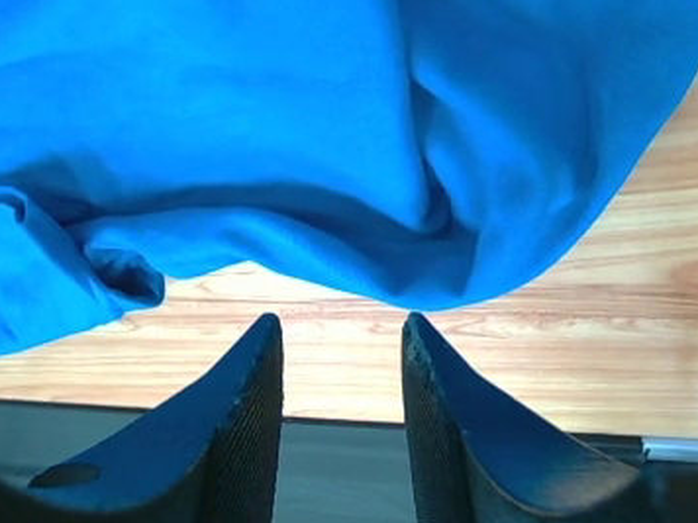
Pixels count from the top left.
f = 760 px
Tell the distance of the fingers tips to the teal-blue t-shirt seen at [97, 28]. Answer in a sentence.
Distance from the claw tips to the teal-blue t-shirt is estimated at 0.098 metres.
